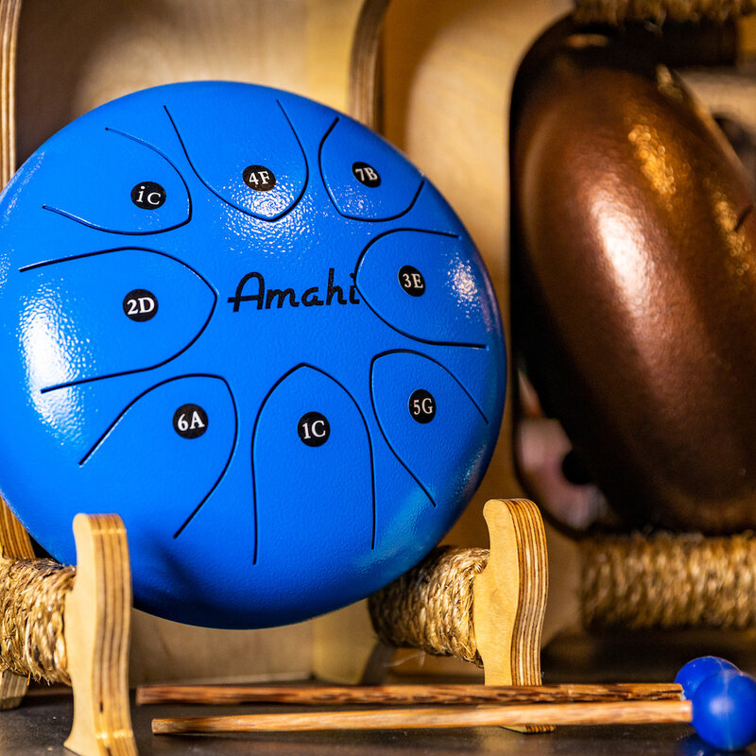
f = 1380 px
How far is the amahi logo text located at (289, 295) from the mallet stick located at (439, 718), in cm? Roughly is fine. 17 centimeters.
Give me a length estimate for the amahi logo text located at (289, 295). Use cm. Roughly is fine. 5 centimeters.
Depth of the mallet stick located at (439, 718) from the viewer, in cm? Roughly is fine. 49 centimeters.
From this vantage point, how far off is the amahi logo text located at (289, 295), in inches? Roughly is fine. 21 inches.
